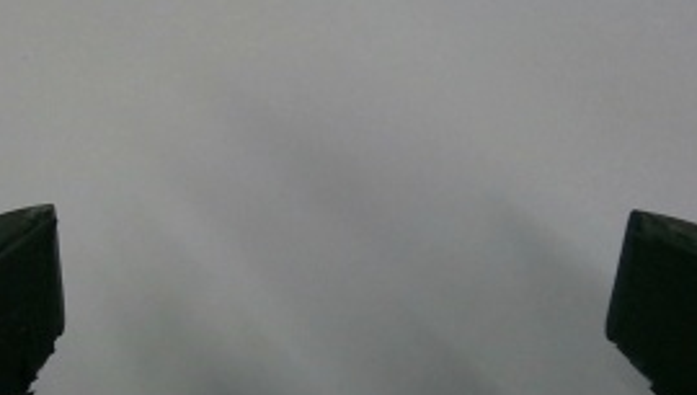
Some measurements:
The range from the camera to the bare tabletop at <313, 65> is 17.3 centimetres.
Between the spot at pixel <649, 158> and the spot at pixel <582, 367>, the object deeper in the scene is the spot at pixel <649, 158>.
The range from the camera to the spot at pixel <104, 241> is 13.9 centimetres.
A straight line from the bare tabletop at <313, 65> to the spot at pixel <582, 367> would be 10.8 centimetres long.
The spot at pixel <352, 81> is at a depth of 17.0 centimetres.
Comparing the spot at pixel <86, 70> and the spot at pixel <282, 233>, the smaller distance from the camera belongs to the spot at pixel <282, 233>.
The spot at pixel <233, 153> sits 15.5 centimetres from the camera.
